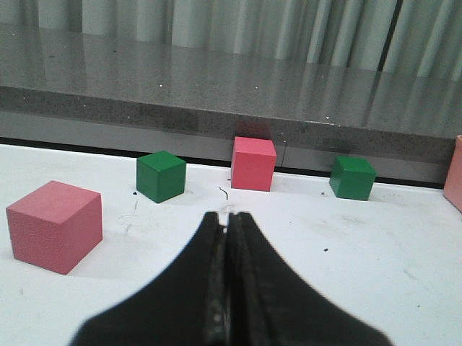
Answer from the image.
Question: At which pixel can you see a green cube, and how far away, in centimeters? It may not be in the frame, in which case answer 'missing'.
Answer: (x=160, y=175), 44.9 cm

